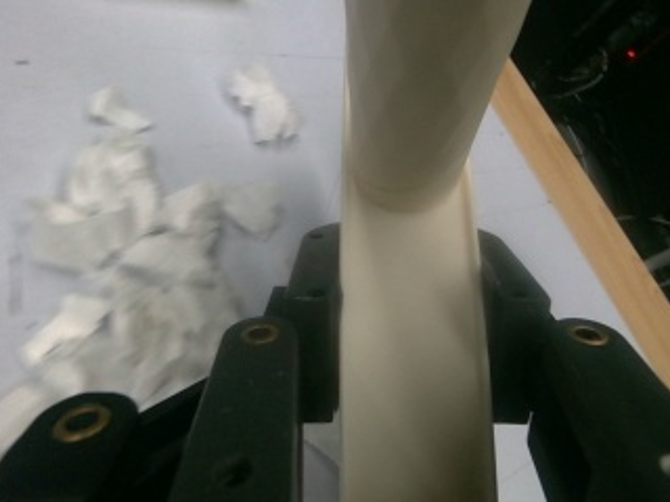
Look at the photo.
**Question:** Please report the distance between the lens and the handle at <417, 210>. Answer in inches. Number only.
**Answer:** 3.7

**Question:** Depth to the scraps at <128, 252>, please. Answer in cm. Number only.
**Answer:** 17.1

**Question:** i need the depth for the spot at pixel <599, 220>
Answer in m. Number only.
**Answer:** 0.339

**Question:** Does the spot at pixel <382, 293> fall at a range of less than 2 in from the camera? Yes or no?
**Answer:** No.

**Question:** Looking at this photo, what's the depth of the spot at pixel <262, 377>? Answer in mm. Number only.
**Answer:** 64

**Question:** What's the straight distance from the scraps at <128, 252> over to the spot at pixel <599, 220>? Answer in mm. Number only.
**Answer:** 328

